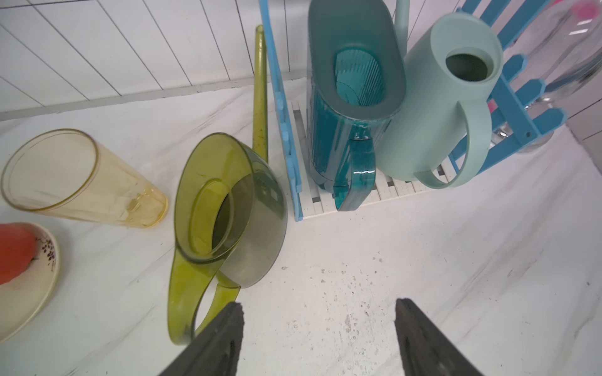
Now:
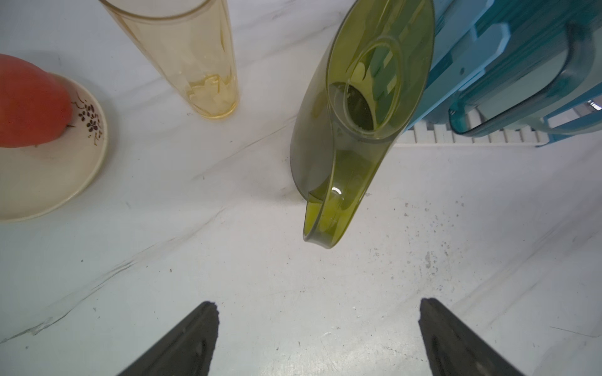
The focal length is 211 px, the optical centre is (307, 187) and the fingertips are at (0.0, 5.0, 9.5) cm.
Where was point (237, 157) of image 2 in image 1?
[167, 257]
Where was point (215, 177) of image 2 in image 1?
[147, 279]
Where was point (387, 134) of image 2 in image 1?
[221, 253]
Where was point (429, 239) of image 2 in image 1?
[347, 302]
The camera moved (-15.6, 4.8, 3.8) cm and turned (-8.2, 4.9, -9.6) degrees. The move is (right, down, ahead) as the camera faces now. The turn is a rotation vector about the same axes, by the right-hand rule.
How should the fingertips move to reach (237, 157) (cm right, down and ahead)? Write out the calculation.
Match in image 1: (167, 257)
Lens distortion: small
Corrected for the turn = (167, 257) rotated by (8.2, -4.9, 9.6) degrees = (136, 202)
Shift in x = 136 - 237 = -101 px
Pixels from centre = 136 - 307 = -171 px
Depth = (focal length * move right - pixels from centre * move ahead) / shift = (211 * (-15.6) - (-171) * 3.8) / (-101) = (-3291.6 - (-649.8)) / (-101) = -2641.8 / (-101) = 26.2 cm
Right of the camera ≈ -8.6 cm
Down from the camera ≈ -3.5 cm
From the fingertips = (right, down, depth) - fingertips = (-8.6, -3.5, 26.2) - (0.0, 5.0, 9.5) = (-8.6, -8.5, 16.7) cm
Between the fingers? no
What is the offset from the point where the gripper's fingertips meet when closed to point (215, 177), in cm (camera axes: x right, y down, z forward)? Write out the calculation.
Match in image 1: (147, 279)
Lens distortion: small
Corrected for the turn = (147, 279) rotated by (8.2, -4.9, 9.6) degrees = (113, 221)
Shift in x = 113 - 215 = -102 px
Pixels from centre = 113 - 307 = -194 px
Depth = (focal length * move right - pixels from centre * move ahead) / shift = (211 * (-15.6) - (-194) * 3.8) / (-102) = (-3291.6 - (-737.2)) / (-102) = -2554.4 / (-102) = 25.0 cm
Right of the camera = (x - centre x) * depth / focal length = (215 - 307) * 25.0 / 211 = -10.9 cm
Down from the camera = (y - centre y) * depth / focal length = (177 - 187) * 25.0 / 211 = -1.2 cm
From the fingertips = (right, down, depth) - fingertips = (-10.9, -1.2, 25.0) - (0.0, 5.0, 9.5) = (-10.9, -6.2, 15.5) cm
Between the fingers? no
